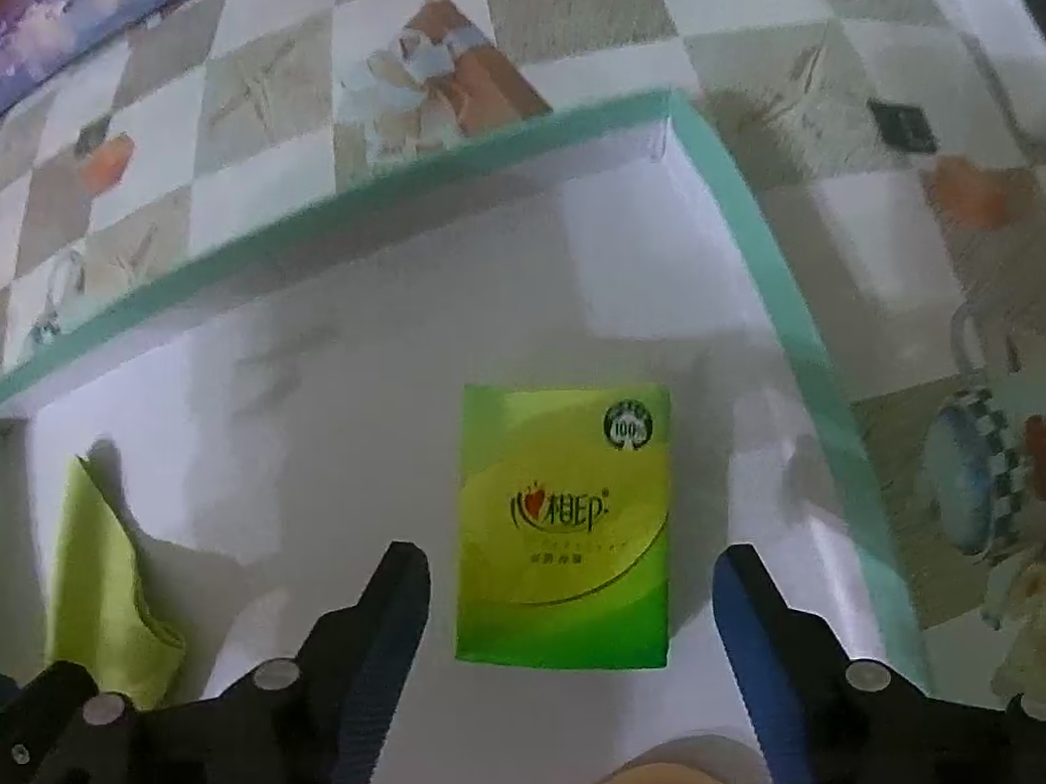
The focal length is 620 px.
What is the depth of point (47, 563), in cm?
16.6
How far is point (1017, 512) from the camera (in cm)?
14.5
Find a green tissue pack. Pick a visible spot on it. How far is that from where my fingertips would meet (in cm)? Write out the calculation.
Where the fingertips would meet: at (569, 562), depth ≈ 12.9 cm
Green tissue pack: at (567, 471), depth ≈ 13.2 cm
Ahead = object depth - fingertip depth = 13.2 - 12.9 = 0.3 cm
Right of the fingertips ≈ 0.0 cm
Down from the fingertips ≈ -2.0 cm
Distance = sqrt(ahead^2 + right^2 + down^2) = sqrt(0.3^2 + 0.0^2 + (-2.0)^2) = 2.0 cm
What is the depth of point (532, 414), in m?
0.136
